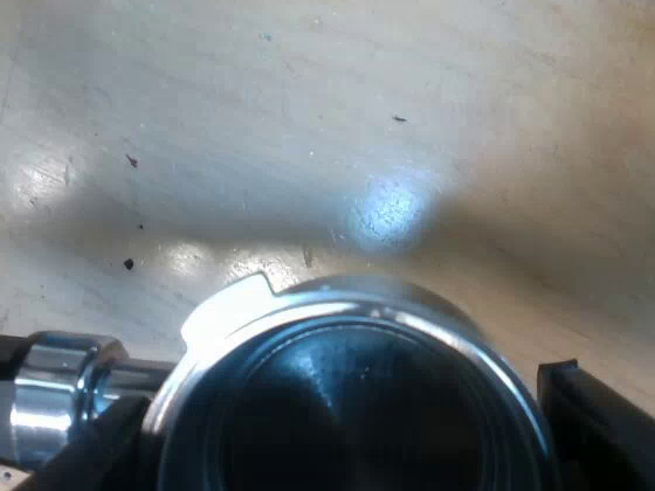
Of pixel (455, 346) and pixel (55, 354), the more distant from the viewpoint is pixel (55, 354).
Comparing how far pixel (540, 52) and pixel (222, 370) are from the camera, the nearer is pixel (222, 370).
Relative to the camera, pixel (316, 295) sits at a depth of 101 millimeters.
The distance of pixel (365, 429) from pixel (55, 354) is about 62 millimeters.
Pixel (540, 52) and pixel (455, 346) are 163 millimeters apart.
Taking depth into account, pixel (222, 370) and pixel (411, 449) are 33 millimeters apart.
